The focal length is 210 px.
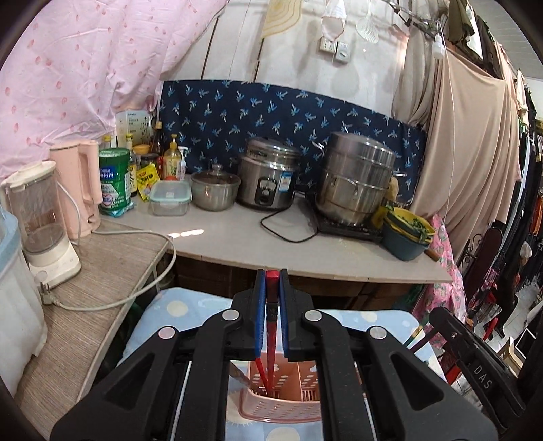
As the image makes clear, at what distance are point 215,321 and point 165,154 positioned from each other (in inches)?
35.11

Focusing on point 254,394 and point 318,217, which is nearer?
point 254,394

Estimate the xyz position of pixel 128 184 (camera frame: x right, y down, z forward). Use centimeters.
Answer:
(-47.4, -11.6, 56.4)

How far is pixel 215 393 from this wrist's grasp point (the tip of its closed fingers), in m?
0.093

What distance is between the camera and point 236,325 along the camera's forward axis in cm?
7.4

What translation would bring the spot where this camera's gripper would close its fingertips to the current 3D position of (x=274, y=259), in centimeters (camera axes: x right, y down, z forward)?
(0.5, 7.1, 42.6)

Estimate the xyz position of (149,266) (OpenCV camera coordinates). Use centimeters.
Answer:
(-26.3, 9.9, 38.3)

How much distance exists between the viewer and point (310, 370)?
226mm

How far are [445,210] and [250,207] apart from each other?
1.145 meters

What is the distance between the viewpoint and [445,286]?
0.695m

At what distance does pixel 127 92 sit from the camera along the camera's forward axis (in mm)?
585

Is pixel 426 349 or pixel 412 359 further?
pixel 426 349

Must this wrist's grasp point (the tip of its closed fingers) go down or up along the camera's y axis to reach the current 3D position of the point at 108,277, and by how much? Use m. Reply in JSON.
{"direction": "down", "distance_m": 0.082}

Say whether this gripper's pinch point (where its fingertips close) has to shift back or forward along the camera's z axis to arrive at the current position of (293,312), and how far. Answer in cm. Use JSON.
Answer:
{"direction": "back", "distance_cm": 4.8}

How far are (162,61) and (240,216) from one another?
2.593 feet

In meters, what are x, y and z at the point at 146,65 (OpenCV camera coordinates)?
(-0.527, -0.646, 0.574)

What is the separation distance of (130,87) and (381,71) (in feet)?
4.256

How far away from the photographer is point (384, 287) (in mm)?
744

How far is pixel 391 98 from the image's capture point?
3.086 feet

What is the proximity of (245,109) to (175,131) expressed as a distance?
383mm

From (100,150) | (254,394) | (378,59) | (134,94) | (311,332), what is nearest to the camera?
(311,332)

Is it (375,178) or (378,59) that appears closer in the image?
(375,178)

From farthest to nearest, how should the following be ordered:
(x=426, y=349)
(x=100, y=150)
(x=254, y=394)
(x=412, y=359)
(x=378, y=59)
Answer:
(x=378, y=59) → (x=100, y=150) → (x=426, y=349) → (x=254, y=394) → (x=412, y=359)

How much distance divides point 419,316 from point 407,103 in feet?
3.749

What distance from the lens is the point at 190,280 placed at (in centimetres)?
68.4

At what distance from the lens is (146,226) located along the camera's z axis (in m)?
0.549

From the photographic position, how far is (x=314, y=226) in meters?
0.790
